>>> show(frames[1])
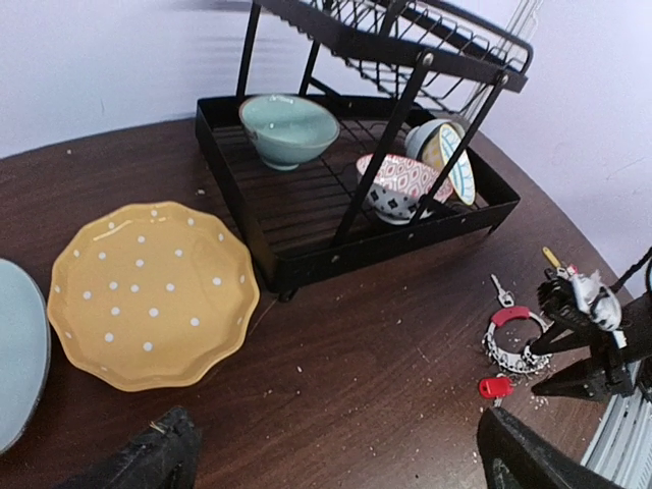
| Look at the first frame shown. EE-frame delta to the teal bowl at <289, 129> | 6 cm left, 6 cm up, 37 cm forward. |
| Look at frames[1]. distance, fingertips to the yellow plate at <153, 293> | 25 cm. |
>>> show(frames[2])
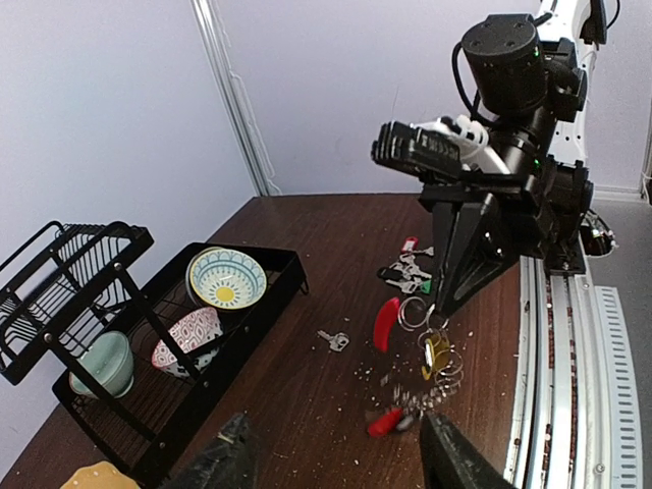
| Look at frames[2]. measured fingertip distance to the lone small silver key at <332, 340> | 38 cm. |
